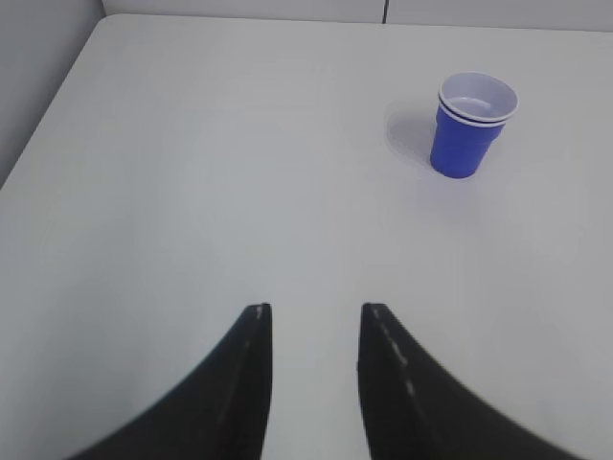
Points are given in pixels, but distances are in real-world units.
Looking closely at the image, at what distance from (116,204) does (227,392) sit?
428mm

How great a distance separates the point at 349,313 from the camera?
0.398 metres

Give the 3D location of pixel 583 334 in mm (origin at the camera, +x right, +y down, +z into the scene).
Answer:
(229, 99, 392)

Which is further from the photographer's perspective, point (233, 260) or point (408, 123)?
point (408, 123)

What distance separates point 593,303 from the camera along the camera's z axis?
411 millimetres

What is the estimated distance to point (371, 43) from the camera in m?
0.659

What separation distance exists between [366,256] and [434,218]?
8.5cm

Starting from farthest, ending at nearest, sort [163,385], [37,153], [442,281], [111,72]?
[111,72]
[37,153]
[442,281]
[163,385]

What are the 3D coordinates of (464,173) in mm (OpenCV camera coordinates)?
(163, -42, 489)

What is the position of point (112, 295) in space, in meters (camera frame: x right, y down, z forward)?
(-0.164, 0.069, 0.402)

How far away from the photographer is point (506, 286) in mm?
420

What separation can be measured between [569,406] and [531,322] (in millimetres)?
69

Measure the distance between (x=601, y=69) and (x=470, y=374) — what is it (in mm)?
492

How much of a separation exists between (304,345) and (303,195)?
0.528ft

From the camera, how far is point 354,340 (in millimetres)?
382

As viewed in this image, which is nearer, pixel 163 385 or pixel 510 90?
pixel 163 385

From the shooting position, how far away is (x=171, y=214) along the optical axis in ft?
1.510

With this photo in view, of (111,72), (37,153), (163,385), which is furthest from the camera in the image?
(111,72)

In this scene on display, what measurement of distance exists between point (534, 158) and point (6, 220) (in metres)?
0.546

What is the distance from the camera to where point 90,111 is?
0.552 m

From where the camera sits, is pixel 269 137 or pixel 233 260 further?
pixel 269 137

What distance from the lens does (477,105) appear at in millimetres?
465

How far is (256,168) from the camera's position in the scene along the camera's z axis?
50.3 cm
